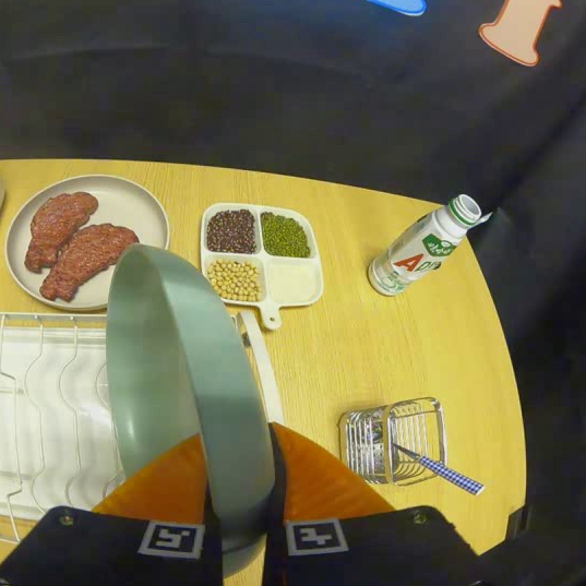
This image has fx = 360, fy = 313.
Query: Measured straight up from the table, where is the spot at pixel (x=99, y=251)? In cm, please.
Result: 2.4
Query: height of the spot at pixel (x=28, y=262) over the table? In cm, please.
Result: 2.3
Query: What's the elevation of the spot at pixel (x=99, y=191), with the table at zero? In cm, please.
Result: 1.8
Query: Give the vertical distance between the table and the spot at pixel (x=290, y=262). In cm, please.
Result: 1.9
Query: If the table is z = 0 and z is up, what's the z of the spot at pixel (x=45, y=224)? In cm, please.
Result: 2.5
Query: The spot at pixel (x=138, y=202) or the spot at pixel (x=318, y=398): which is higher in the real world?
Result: spot at pixel (x=138, y=202)
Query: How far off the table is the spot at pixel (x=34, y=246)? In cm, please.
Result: 2.3
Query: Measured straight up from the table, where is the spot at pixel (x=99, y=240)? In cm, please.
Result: 2.4
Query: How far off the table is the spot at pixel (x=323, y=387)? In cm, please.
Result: 0.0
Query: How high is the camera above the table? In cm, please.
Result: 37.5
